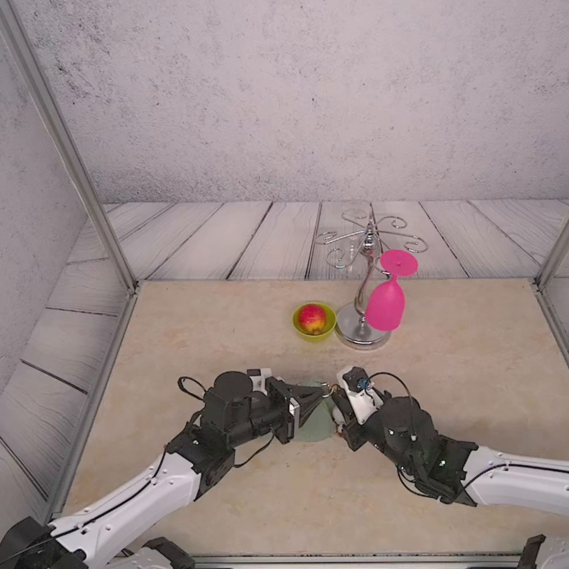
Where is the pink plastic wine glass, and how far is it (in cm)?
(386, 302), 91.1 cm
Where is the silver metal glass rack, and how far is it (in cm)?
(368, 232), 90.6 cm
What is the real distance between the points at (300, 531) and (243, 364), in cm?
39.7
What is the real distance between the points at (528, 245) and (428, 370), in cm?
46.5
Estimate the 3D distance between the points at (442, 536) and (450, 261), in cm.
71.4
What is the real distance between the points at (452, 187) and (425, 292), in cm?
29.8
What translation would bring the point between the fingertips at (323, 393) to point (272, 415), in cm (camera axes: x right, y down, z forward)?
-8.2, 2.1, -8.1
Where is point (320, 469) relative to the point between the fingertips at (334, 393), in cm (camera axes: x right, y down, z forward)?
-2.4, 17.0, 8.6
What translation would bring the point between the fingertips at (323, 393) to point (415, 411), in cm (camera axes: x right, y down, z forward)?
12.6, -0.5, -16.6
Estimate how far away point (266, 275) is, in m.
1.261
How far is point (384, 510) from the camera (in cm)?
84.1
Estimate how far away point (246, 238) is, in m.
1.163
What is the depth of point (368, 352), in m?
1.088
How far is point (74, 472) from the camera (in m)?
0.900
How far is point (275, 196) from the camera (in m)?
1.070
